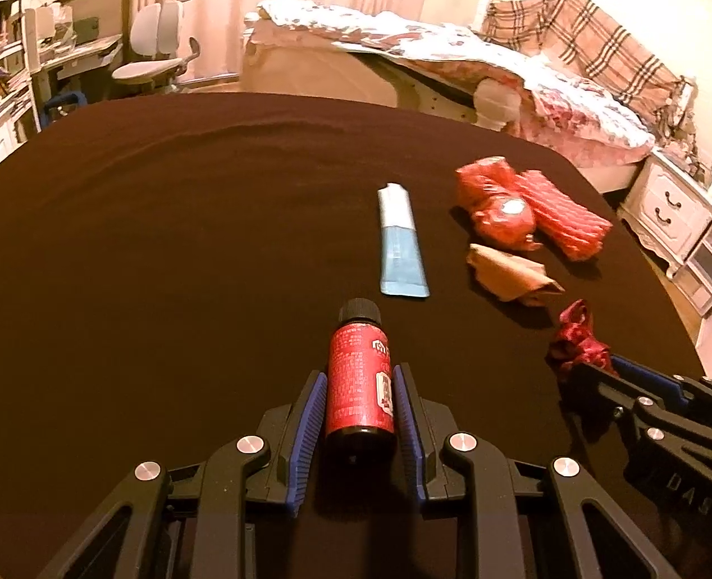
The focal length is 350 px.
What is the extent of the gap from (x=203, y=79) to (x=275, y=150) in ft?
8.586

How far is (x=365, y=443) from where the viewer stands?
0.317 ft

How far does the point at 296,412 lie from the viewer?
0.302 ft

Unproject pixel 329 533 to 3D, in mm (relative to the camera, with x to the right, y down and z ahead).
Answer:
(-9, 86, 99)

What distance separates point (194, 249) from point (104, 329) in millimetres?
69

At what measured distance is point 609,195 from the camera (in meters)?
1.635

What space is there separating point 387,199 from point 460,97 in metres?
0.542

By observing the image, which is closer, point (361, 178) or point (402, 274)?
point (402, 274)

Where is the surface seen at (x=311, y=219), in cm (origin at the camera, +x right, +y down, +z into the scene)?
(-2.8, -4.4, 21.3)

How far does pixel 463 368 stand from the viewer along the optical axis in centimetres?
15.4

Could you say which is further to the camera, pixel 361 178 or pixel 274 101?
pixel 274 101

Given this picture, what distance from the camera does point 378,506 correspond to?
10.8 cm

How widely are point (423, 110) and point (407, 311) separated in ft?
2.600

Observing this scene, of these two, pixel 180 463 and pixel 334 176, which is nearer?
pixel 180 463

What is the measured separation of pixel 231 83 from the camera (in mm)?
2227

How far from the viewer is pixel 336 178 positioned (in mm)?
252

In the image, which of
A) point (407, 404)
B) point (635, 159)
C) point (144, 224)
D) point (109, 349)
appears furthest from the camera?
point (635, 159)

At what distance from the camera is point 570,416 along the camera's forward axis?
14.1 centimetres

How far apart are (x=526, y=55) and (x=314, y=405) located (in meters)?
2.898

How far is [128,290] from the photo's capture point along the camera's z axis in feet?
0.505

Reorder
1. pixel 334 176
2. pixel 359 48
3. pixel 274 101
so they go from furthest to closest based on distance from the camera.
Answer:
pixel 359 48, pixel 274 101, pixel 334 176

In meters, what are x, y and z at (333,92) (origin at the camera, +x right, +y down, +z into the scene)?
(-0.075, -0.670, 1.037)

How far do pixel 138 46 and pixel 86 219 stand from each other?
7.661 feet
